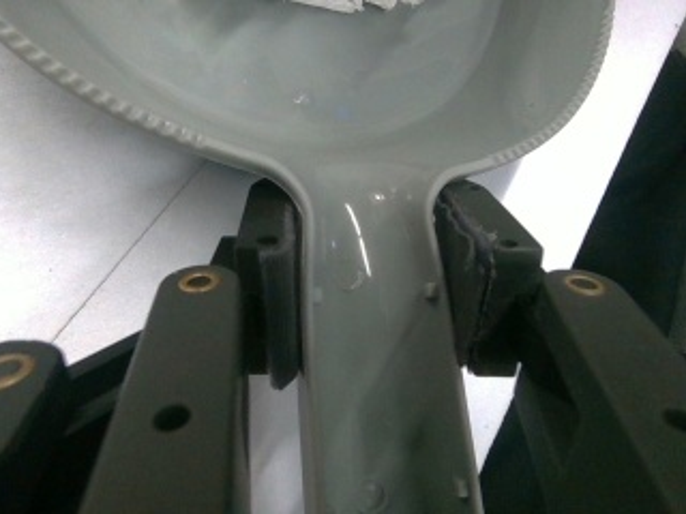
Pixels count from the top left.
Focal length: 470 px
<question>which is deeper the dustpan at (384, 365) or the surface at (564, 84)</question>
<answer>I think the surface at (564, 84).</answer>
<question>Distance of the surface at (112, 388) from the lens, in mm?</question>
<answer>That's 69mm.</answer>
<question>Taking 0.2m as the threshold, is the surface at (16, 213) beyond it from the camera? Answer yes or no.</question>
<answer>No</answer>
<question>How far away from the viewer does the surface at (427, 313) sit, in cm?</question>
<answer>Maybe 8.8cm.</answer>
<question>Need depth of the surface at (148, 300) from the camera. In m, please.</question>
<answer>It's about 0.105m away.</answer>
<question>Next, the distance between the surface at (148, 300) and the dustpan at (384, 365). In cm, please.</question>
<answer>About 5.7cm apart.</answer>
